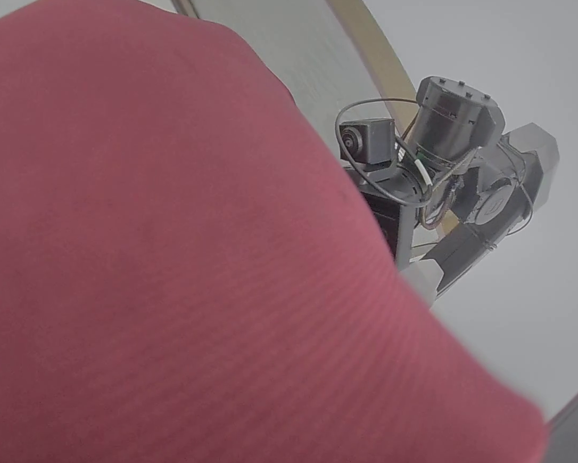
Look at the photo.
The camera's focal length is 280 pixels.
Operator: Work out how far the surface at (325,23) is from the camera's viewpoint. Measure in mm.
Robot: About 521 millimetres from the camera.
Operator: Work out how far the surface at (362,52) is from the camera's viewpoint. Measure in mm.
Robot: About 542 millimetres from the camera.
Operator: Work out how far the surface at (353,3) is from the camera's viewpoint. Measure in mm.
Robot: About 545 millimetres from the camera.
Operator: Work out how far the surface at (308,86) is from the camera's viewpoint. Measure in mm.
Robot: About 589 millimetres from the camera.
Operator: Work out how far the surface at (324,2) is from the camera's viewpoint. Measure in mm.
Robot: About 502 millimetres from the camera.
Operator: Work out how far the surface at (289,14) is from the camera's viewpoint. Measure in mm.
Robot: About 528 millimetres from the camera.
